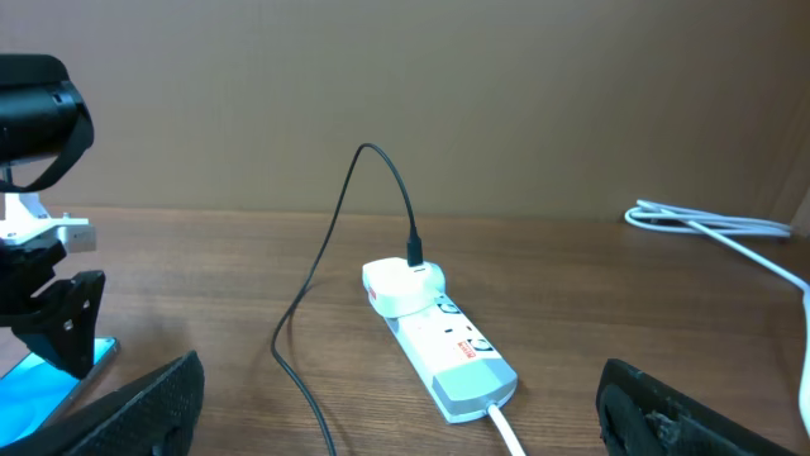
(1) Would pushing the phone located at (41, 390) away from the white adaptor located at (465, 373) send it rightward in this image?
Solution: no
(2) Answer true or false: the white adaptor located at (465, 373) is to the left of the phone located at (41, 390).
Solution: false
